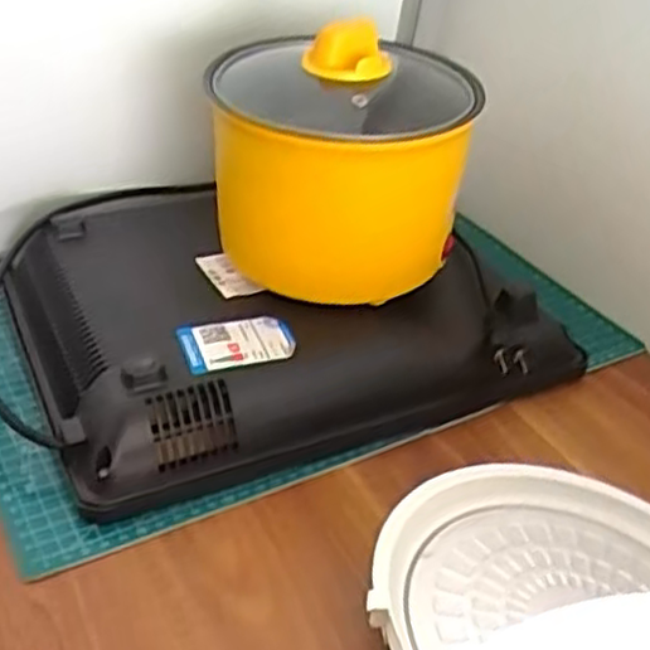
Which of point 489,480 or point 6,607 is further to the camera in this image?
point 489,480

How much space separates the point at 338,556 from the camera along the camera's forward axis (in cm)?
47.6

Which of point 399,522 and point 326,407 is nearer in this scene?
point 399,522

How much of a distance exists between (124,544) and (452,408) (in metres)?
0.22

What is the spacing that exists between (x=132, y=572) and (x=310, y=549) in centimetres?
9.2

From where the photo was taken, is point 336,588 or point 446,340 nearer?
point 336,588

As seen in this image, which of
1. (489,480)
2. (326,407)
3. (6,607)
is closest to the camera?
(6,607)

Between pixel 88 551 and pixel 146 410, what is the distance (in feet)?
0.26

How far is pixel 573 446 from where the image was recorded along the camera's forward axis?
0.60 metres

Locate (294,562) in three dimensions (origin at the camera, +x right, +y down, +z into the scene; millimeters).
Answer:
(-16, 123, 468)

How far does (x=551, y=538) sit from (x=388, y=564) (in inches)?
4.22

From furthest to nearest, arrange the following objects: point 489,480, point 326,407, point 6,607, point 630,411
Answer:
point 630,411
point 326,407
point 489,480
point 6,607

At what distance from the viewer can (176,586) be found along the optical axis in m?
0.45

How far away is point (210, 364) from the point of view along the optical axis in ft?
1.68

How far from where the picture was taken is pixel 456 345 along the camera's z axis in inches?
22.60

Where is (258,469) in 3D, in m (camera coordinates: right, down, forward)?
(-0.037, 0.081, 0.508)

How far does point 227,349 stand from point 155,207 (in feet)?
0.64

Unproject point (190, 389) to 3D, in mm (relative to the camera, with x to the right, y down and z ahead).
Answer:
(-74, 36, 496)

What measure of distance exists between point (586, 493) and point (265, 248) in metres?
0.24

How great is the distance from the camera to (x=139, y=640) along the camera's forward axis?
42.1 cm

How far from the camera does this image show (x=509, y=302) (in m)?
0.57

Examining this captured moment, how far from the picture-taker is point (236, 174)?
56.9 centimetres

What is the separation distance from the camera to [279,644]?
430mm
